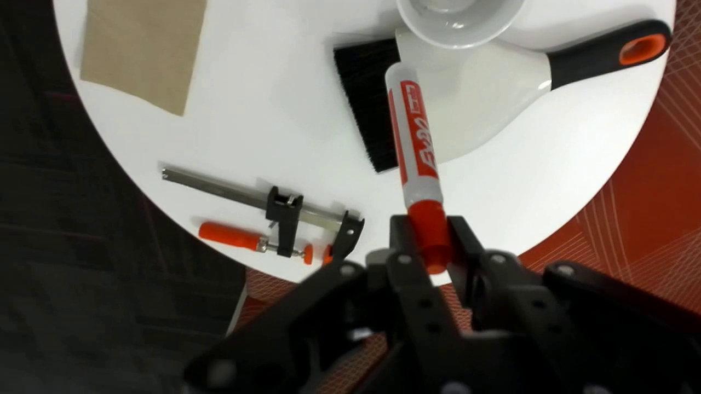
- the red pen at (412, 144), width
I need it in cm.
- Probably around 1.6 cm.
